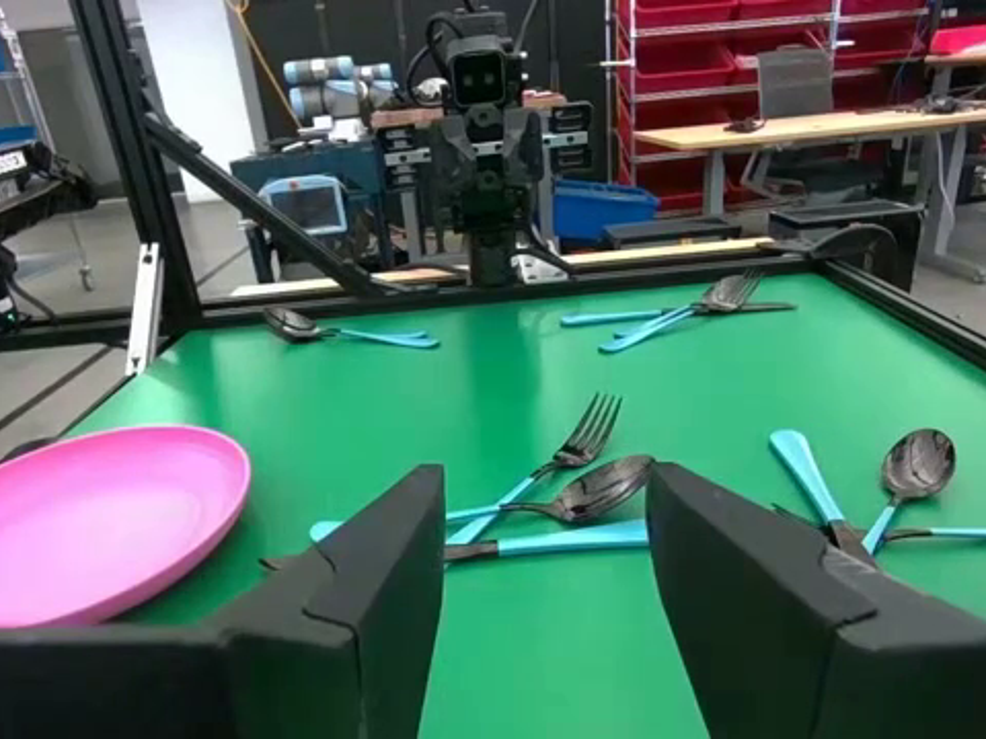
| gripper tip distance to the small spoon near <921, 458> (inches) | 14.1 |
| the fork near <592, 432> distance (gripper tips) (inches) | 14.0 |
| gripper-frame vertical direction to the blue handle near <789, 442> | down |
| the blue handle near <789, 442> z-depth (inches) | 16.6 |
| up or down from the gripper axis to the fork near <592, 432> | down |
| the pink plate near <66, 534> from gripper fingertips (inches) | 15.6 |
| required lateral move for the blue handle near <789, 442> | right |
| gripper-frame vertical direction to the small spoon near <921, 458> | down |
